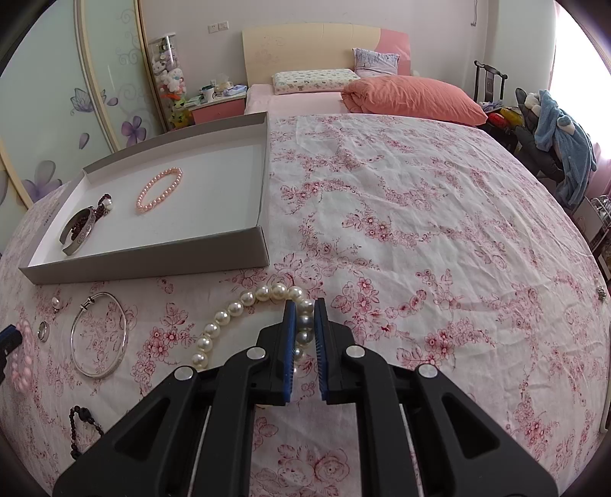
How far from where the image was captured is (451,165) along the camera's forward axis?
0.231 meters

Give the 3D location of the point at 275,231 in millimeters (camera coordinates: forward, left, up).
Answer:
(172, 22, 13)

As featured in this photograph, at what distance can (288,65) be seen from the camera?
5.136 ft

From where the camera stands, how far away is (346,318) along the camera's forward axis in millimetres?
127

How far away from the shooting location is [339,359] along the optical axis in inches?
2.87

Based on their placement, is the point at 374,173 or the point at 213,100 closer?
the point at 374,173

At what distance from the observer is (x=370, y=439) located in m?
0.040

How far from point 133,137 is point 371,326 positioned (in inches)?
79.57

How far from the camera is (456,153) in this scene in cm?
25.8

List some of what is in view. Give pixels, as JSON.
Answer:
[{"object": "white pearl bracelet", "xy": [229, 310]}, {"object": "small pink pearl bracelet", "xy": [159, 189]}]

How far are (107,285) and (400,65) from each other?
8.061ft

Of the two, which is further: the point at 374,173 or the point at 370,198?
the point at 374,173

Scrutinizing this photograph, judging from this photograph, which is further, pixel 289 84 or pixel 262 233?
pixel 289 84

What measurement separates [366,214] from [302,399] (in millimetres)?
138

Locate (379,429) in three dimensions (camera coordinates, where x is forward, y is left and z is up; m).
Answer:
(0.042, -0.018, -0.043)

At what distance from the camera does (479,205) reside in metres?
0.186

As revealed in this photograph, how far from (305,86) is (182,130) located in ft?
4.951

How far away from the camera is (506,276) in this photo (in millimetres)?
134
